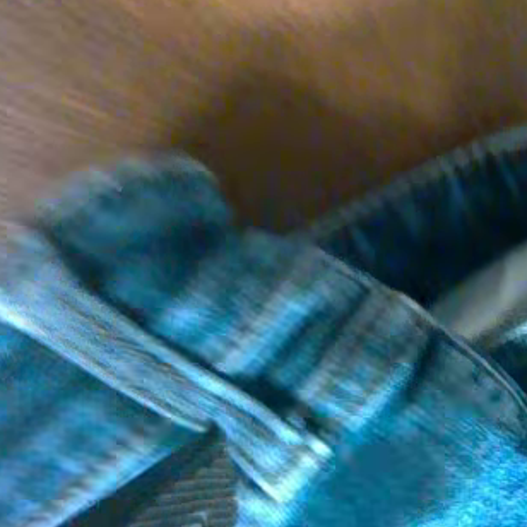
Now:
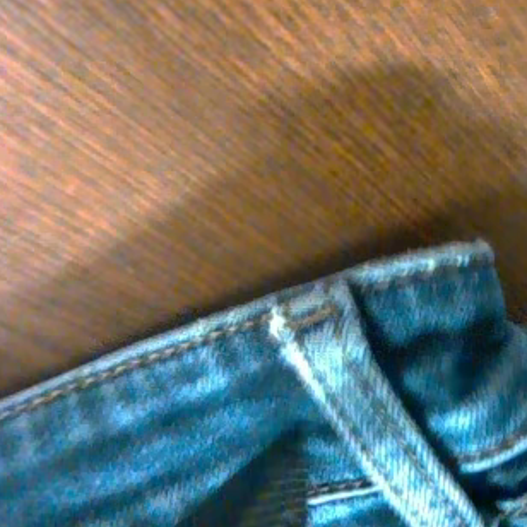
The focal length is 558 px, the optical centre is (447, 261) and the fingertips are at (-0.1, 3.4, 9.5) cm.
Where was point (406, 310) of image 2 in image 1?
[106, 232]
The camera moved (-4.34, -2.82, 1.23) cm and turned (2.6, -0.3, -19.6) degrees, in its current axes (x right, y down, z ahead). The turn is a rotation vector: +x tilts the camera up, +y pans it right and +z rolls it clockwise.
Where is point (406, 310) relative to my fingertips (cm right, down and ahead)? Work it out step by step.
Match in image 1: (106, 232)
Lens distortion: small
Without the rotation = (106, 232) rotated by (-2.6, 0.3, 19.6) degrees = (137, 146)
Shift in x = 137 - 406 = -269 px
Pixels from centre = 137 - 447 = -310 px
Depth = (focal length · move right - pixels from centre · move ahead) / shift = (558 · (-4.34) - (-310) · 1.23) / (-269) = (-2421.72 - (-381.3)) / (-269) = -2040.42 / (-269) = 7.6 cm
Right of the camera = (x - centre x) · depth / focal length = (406 - 447) · 7.6 / 558 = -0.6 cm
Down from the camera = (y - centre y) · depth / focal length = (310 - 261) · 7.6 / 558 = 0.7 cm
From the fingertips = (right, down, depth) - fingertips = (-0.6, 0.7, 7.6) - (-0.1, 3.4, 9.5) = (-0.5, -2.7, -1.9) cm
Is that point where the fingertips would close? no
